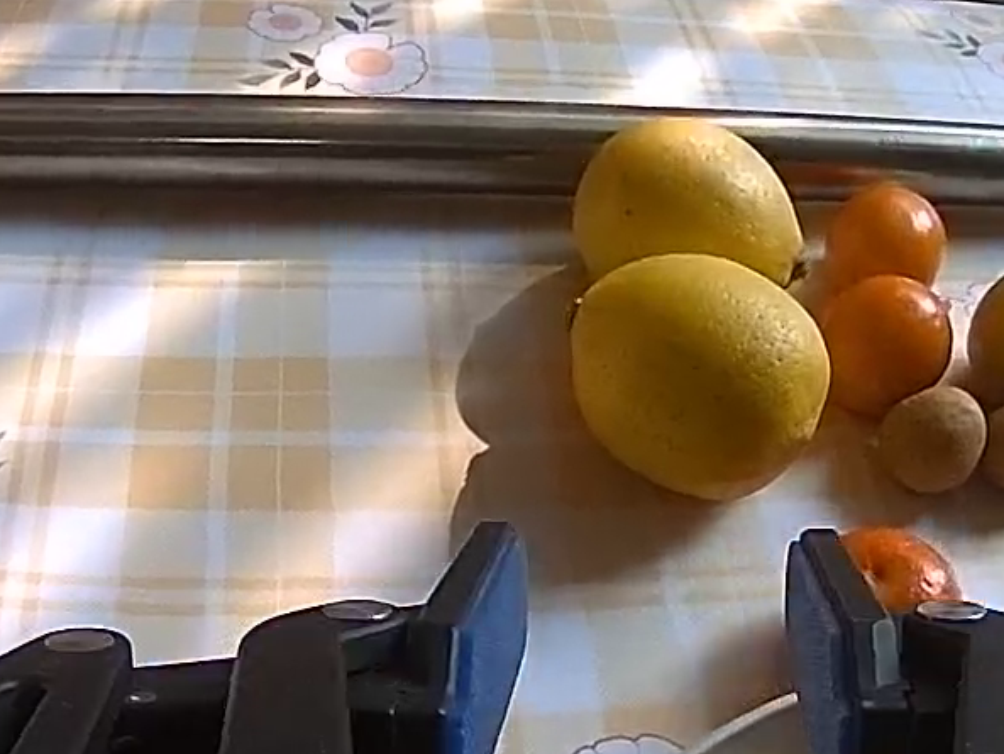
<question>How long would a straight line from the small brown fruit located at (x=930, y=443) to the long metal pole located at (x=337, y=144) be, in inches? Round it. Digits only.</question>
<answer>7</answer>
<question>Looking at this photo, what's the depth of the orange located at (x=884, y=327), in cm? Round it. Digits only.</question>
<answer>33</answer>
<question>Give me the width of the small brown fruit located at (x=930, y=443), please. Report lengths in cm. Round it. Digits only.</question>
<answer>3</answer>
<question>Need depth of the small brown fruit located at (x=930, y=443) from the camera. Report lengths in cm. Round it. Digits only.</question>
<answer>32</answer>
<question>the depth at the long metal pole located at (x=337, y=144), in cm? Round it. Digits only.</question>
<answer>36</answer>
